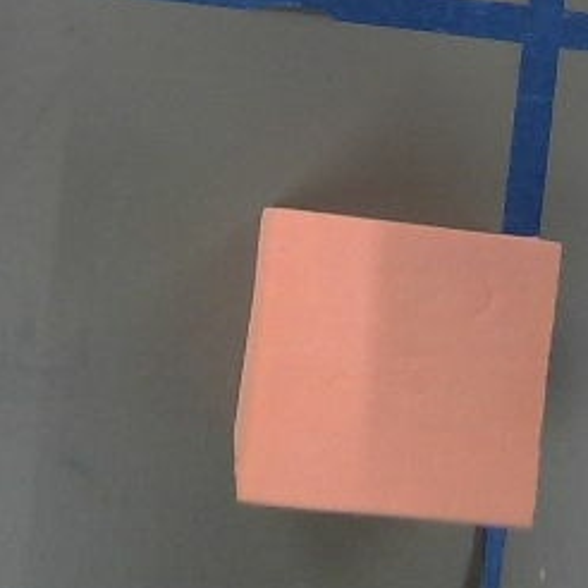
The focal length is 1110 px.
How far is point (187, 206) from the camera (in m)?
0.281
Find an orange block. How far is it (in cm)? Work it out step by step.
Location: (395, 352)
Opposite edges: (248, 353), (542, 385)
Apparent size = sqrt((542 - 248)^2 + (385 - 353)^2) = 296 px
Real size: about 6.1 cm
Depth = focal length * real size / apparent size = 1110 * 6.1 / 296 = 22.9 cm
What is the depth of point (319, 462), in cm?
22.6
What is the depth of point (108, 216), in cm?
27.9
